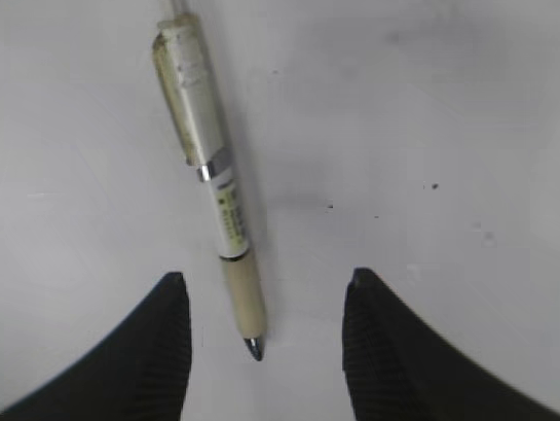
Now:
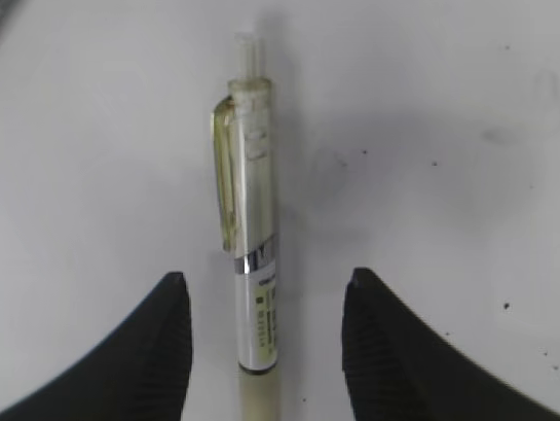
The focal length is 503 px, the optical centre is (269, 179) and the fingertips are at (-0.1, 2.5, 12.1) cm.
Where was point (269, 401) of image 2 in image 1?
[249, 280]
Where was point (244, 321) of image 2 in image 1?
[213, 219]
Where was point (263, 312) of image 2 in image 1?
[227, 211]
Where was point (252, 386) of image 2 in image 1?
[231, 270]
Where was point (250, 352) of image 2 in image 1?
[223, 243]
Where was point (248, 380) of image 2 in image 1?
[226, 265]
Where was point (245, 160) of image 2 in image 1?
[184, 87]
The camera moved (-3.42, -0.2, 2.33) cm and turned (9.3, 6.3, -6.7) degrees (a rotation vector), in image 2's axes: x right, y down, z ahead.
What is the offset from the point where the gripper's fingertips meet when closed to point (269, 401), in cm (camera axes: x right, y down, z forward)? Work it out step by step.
Same point in image 1: (249, 280)
Lens distortion: small
With the camera's turn undone = (249, 280) rotated by (-9.3, -6.3, 6.7) degrees = (173, 364)
Shift in x = 173 − 269 = -96 px
Pixels from centre = 173 − 269 = -96 px
Depth = (focal length × move right − pixels from centre × move ahead) / shift = (503 × (-3.42) − (-96) × 2.33) / (-96) = (-1720.26 − (-223.68)) / (-96) = -1496.58 / (-96) = 15.6 cm
Right of the camera = (x − centre x) × depth / focal length = (269 − 269) × 15.6 / 503 = 0.0 cm
Down from the camera = (y − centre y) × depth / focal length = (401 − 179) × 15.6 / 503 = 6.9 cm
Offset = (right, down, depth) − fingertips = (0.0, 6.9, 15.6) − (-0.1, 2.5, 12.1) = (0.1, 4.4, 3.5) cm
Would the fingertips close on that exact spot? no
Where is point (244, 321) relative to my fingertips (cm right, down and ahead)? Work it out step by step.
Same point in image 1: (213, 219)
Lens distortion: small
With the camera's turn undone = (213, 219) rotated by (-9.3, -6.3, 6.7) degrees = (144, 294)
Shift in x = 144 − 244 = -100 px
Pixels from centre = 144 − 269 = -125 px
Depth = (focal length × move right − pixels from centre × move ahead) / shift = (503 × (-3.42) − (-125) × 2.33) / (-100) = (-1720.26 − (-291.25)) / (-100) = -1429.01 / (-100) = 14.3 cm
Right of the camera = (x − centre x) × depth / focal length = (244 − 269) × 14.3 / 503 = -0.7 cm
Down from the camera = (y − centre y) × depth / focal length = (321 − 179) × 14.3 / 503 = 4.0 cm
Offset = (right, down, depth) − fingertips = (-0.7, 4.0, 14.3) − (-0.1, 2.5, 12.1) = (-0.6, 1.5, 2.2) cm
Would the fingertips close on that exact spot? no
